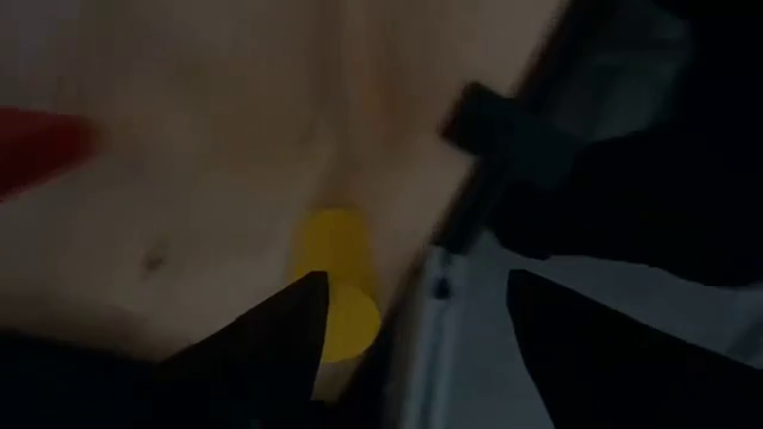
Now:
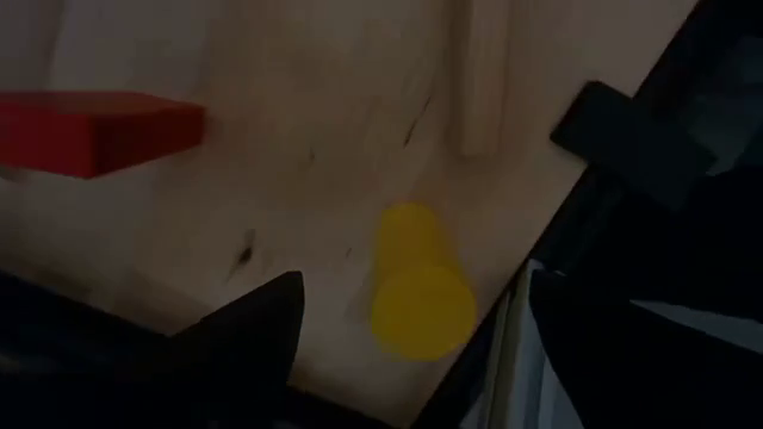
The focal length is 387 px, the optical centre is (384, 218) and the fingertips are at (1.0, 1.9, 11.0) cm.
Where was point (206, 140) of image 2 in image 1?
[97, 150]
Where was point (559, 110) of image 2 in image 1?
[445, 105]
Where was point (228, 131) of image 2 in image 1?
[117, 139]
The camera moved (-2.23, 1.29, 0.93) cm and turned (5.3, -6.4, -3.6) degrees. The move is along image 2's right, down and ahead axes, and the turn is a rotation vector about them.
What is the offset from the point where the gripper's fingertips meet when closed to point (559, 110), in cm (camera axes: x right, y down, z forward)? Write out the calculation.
In image 1: (445, 105)
Lens distortion: small
Without the rotation = (445, 105) rotated by (-5.3, 6.4, 3.6) degrees = (494, 146)
Disparity in x = 494 - 559 = -65 px
Pixels from centre = 494 - 384 = 110 px
Depth = (focal length * move right - pixels from centre * move ahead) / disparity = (387 * (-2.23) - 110 * 0.93) / (-65) = (-863.01 - 102.3) / (-65) = -965.31 / (-65) = 14.9 cm
Right of the camera = (x - centre x) * depth / focal length = (559 - 384) * 14.9 / 387 = 6.7 cm
Down from the camera = (y - centre y) * depth / focal length = (110 - 218) * 14.9 / 387 = -4.2 cm
Offset = (right, down, depth) - fingertips = (6.7, -4.2, 14.9) - (1.0, 1.9, 11.0) = (5.7, -6.1, 3.9) cm
Between the fingers? no
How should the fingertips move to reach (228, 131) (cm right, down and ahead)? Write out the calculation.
In image 1: (117, 139)
Lens distortion: small
Without the rotation = (117, 139) rotated by (-5.3, 6.4, 3.6) degrees = (184, 166)
Disparity in x = 184 - 228 = -44 px
Pixels from centre = 184 - 384 = -200 px
Depth = (focal length * move right - pixels from centre * move ahead) / disparity = (387 * (-2.23) - (-200) * 0.93) / (-44) = (-863.01 - (-186)) / (-44) = -677.01 / (-44) = 15.4 cm
Right of the camera = (x - centre x) * depth / focal length = (228 - 384) * 15.4 / 387 = -6.2 cm
Down from the camera = (y - centre y) * depth / focal length = (131 - 218) * 15.4 / 387 = -3.5 cm
Offset = (right, down, depth) - fingertips = (-6.2, -3.5, 15.4) - (1.0, 1.9, 11.0) = (-7.2, -5.4, 4.4) cm
Between the fingers? no
